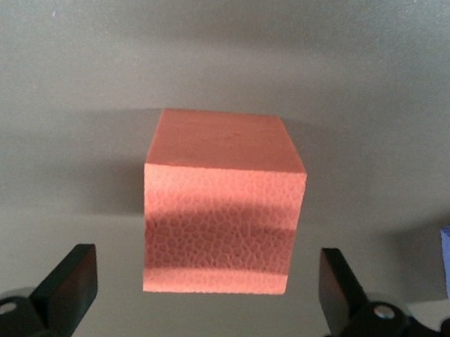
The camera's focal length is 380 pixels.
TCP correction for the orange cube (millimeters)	right 6, up 32
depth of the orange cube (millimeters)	144
